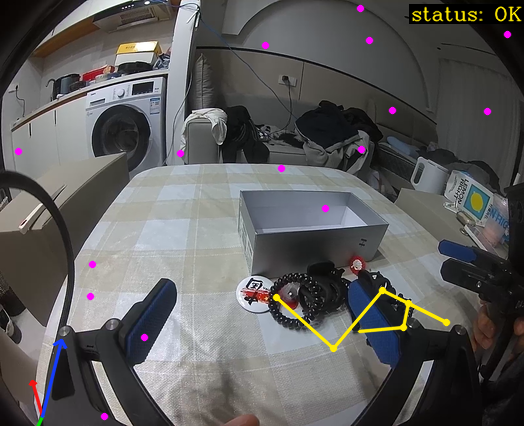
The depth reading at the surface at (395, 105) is 181.1 cm.
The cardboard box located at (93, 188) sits 32.3 cm from the camera.
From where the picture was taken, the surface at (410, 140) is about 205.9 cm away.
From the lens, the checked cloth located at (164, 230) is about 27.9 cm away.
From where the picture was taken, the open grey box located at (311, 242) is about 20.8 cm away.
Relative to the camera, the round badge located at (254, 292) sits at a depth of 19.6 cm.
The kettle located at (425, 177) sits 74.4 cm from the camera.
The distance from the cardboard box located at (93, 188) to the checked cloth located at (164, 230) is 24.4 cm.
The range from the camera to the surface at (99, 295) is 16.0 cm.
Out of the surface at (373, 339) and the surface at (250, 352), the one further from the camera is the surface at (250, 352).
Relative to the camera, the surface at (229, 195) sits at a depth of 39.3 cm.
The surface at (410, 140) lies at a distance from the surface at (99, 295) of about 320.0 cm.
